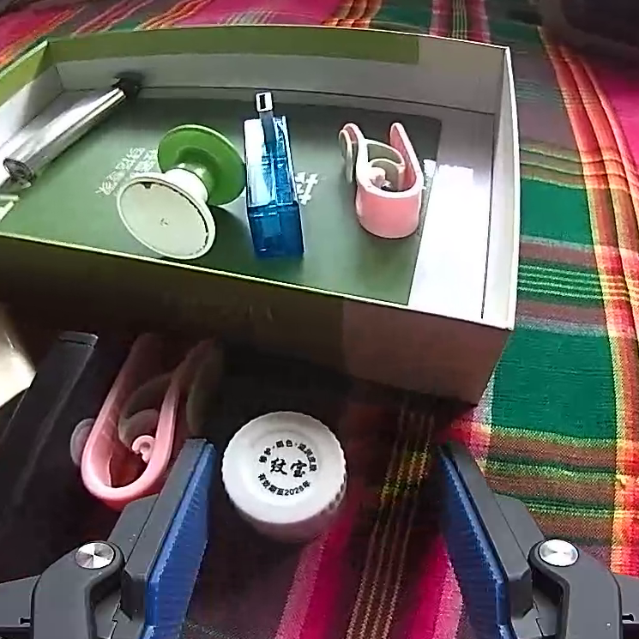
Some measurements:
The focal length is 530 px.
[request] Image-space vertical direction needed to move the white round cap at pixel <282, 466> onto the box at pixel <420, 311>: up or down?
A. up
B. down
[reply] A
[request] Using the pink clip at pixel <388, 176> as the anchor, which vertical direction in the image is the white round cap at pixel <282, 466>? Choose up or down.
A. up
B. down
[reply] B
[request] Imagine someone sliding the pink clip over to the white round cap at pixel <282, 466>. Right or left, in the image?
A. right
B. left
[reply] B
